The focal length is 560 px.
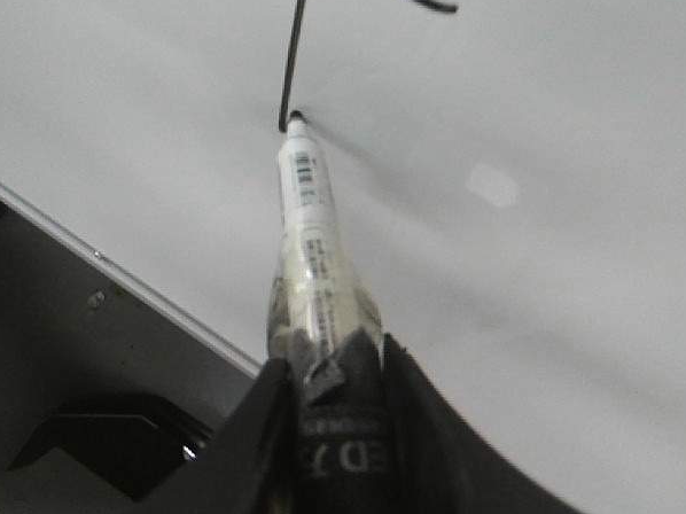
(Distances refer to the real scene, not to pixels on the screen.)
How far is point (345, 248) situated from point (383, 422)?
0.141 meters

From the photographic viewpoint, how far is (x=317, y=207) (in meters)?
0.140

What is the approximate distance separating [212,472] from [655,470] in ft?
0.652

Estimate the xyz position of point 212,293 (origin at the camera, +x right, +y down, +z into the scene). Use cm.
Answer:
(-6.9, 1.9, 29.9)

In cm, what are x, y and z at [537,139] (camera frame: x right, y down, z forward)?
(5.6, -3.4, 16.2)

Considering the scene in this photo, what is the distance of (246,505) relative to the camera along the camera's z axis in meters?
0.067

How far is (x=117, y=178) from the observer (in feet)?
0.904

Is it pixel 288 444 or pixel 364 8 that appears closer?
pixel 288 444

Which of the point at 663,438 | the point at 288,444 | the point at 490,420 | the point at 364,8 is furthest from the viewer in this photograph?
the point at 490,420

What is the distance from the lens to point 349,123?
7.32 inches

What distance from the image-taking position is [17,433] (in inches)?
36.49

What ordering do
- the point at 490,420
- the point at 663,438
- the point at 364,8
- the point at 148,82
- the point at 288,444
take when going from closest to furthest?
the point at 288,444 < the point at 364,8 < the point at 663,438 < the point at 148,82 < the point at 490,420

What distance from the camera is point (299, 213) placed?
0.452 ft

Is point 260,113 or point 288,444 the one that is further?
point 260,113

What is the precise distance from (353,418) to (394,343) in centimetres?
2.6

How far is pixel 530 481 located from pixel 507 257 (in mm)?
126

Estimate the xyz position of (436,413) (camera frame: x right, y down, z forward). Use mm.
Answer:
(13, 22, 81)

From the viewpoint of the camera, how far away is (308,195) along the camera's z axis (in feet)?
0.467

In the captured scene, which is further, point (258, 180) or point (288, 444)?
point (258, 180)

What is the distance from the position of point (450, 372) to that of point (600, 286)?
83mm

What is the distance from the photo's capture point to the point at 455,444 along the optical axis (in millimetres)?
75

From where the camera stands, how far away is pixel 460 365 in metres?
0.234

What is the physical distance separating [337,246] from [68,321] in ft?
3.160
